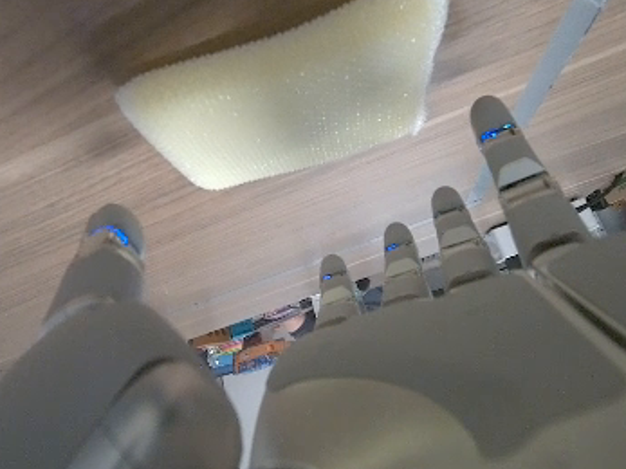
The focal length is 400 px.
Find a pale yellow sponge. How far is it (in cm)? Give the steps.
Position in the image: (264, 109)
Opposite edges: (163, 153), (441, 33)
Apparent size = sqrt((441 - 163)^2 + (153 - 33)^2) = 303 px
Real size ≈ 10.6 cm
Distance from the camera = focal length * real size / apparent size = 400 * 10.6 / 303 = 14.0 cm
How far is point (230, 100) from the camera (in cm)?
13.3
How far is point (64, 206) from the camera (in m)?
0.194
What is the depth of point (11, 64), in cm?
11.5
